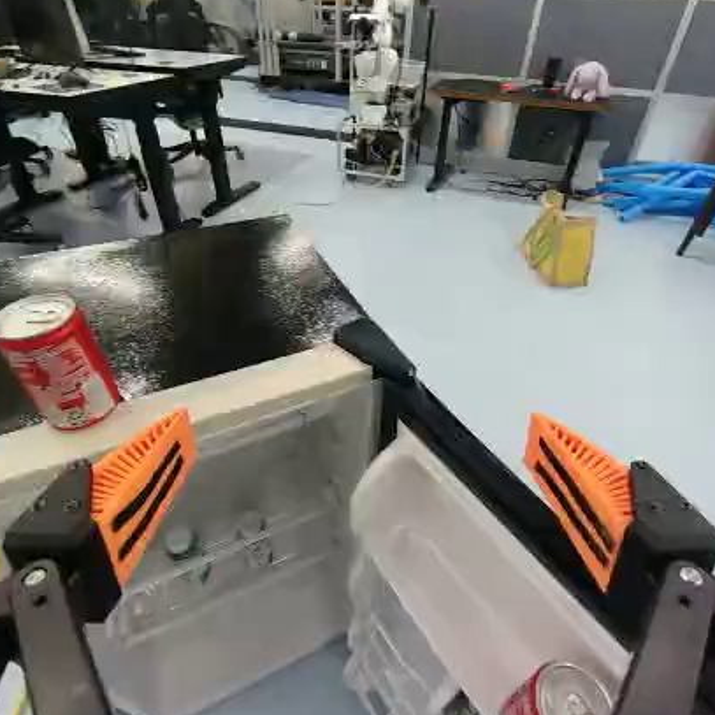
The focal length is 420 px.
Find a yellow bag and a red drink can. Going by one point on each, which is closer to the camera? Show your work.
Yellow bag: at (563, 250), depth ≈ 197.1 cm
Red drink can: at (58, 364), depth ≈ 30.6 cm
Depths: 30.6 < 197.1
Answer: red drink can
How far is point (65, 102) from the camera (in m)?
1.43
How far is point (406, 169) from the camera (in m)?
3.27
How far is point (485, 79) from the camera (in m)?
2.96
